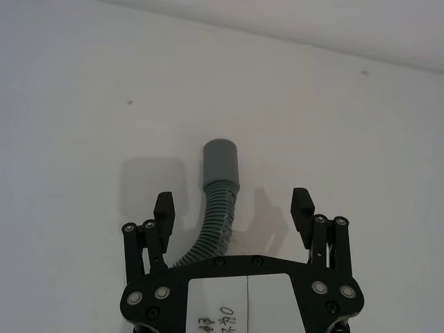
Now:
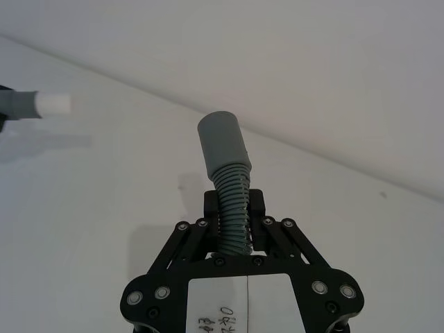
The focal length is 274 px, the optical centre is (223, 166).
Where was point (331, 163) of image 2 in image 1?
[303, 45]
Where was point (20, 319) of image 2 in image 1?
out of view
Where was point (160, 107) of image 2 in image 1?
[88, 9]
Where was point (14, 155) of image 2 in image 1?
out of view
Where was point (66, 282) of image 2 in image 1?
[10, 227]
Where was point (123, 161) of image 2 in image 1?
[55, 81]
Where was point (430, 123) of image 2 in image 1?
out of view
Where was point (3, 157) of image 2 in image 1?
out of view
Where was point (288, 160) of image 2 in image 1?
[254, 49]
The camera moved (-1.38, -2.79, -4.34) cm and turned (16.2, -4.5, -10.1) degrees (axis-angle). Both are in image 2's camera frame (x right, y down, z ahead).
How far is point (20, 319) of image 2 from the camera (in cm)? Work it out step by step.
Same point in image 1: out of view, so can't triangulate
Depth by eye: about 20.9 cm
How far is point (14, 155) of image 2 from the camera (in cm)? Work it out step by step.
Same point in image 1: out of view, so can't triangulate
Depth by eye: about 35.7 cm
